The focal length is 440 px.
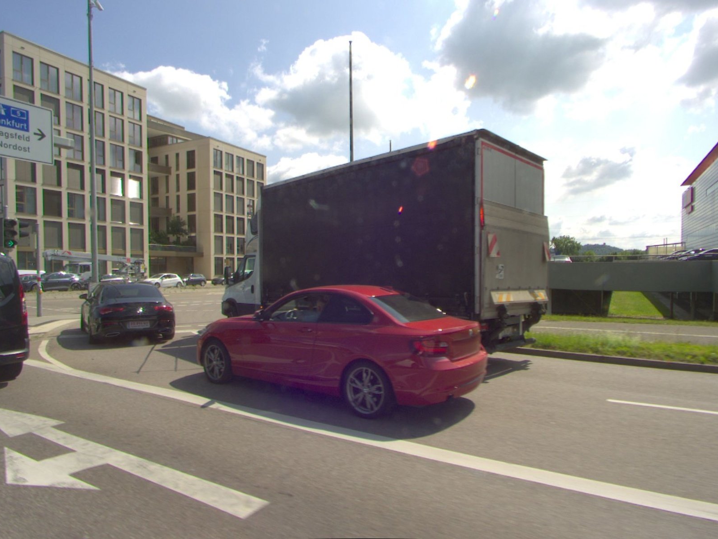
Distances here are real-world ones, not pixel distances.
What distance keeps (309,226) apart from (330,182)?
3.58 ft

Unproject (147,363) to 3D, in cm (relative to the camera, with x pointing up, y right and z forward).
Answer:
(-161, -378, 789)

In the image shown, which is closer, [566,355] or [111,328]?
[566,355]

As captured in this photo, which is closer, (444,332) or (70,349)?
(444,332)

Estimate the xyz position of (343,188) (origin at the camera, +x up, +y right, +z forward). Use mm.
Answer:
(1592, -305, 9079)

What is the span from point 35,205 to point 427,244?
58339mm

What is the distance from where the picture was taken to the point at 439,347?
459 centimetres

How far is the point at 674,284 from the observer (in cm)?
1906

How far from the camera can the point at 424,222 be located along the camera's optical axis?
25.0 ft

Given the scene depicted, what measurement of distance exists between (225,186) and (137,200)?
57.3ft

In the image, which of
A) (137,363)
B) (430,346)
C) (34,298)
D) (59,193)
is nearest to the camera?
(430,346)

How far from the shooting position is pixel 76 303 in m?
22.4

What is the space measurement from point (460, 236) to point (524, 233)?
4.24ft

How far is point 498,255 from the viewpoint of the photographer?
22.4 ft

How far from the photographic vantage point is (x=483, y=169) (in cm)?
683

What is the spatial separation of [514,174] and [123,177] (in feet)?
210

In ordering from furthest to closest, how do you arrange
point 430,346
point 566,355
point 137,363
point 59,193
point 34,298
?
point 59,193 > point 566,355 > point 137,363 > point 34,298 > point 430,346

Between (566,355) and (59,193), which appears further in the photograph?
(59,193)

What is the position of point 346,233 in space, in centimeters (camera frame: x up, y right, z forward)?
(69, -25, 897)

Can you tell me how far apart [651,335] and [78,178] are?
62.3 meters

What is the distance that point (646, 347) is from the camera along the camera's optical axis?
8.38 metres

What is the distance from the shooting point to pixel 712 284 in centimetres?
1839

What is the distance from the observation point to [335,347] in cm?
511
